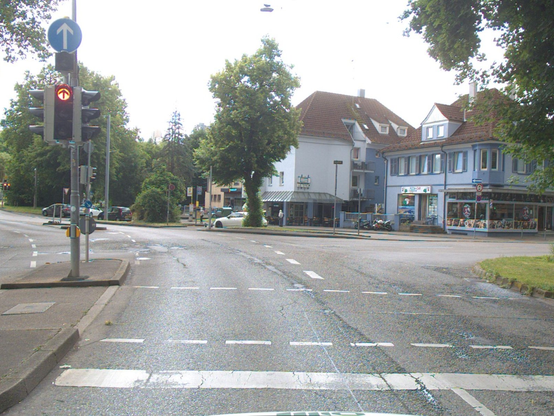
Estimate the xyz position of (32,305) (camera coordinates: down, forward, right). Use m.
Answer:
(1.34, 8.15, -3.52)

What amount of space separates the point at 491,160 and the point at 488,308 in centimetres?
3684

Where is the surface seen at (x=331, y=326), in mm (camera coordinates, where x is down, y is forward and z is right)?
(1460, 7231, 711)

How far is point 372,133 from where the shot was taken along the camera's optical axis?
61480mm

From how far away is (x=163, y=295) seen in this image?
30.5ft

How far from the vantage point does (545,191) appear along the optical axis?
1580cm

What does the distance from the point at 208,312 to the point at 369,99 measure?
61.7 metres

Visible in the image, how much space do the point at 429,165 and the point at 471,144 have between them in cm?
521

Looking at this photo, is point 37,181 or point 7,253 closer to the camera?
point 7,253

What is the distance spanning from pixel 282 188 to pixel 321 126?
7443mm

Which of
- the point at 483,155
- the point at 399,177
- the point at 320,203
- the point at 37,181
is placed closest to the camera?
the point at 483,155

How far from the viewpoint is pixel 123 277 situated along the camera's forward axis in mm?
10703

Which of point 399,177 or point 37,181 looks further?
point 37,181

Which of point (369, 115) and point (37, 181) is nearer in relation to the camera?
point (369, 115)

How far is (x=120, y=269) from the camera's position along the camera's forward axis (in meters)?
12.0

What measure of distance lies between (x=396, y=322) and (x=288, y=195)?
4977 centimetres

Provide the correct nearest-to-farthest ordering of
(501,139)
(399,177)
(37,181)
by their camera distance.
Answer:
(501,139)
(399,177)
(37,181)

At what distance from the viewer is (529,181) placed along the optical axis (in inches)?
619

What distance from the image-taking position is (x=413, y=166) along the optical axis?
51.6 meters

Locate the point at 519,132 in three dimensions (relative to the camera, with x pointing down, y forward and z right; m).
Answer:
(-1.92, 14.80, 6.50)

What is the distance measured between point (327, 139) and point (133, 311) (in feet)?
167

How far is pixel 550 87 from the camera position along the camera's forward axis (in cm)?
1420

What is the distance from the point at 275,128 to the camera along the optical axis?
35.6 meters
